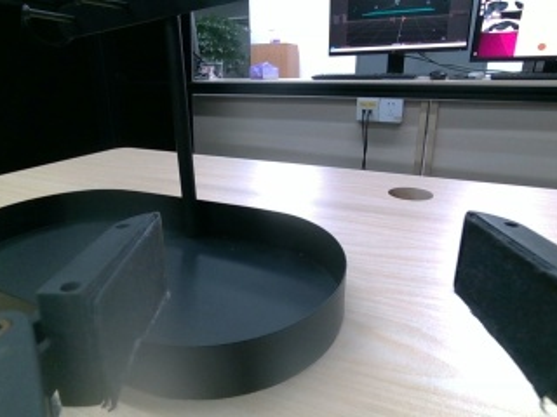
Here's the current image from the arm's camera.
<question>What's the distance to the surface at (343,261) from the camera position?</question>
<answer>around 0.219 meters</answer>
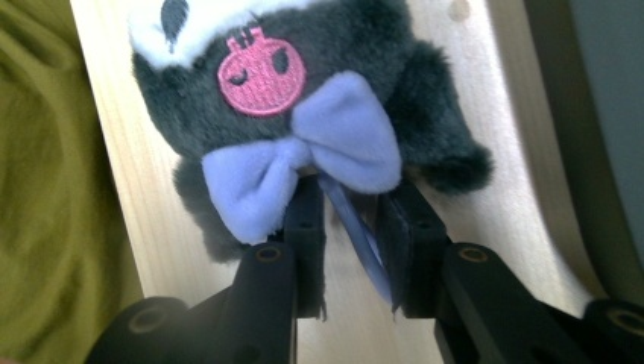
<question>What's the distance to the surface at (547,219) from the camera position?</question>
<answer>around 0.096 meters</answer>
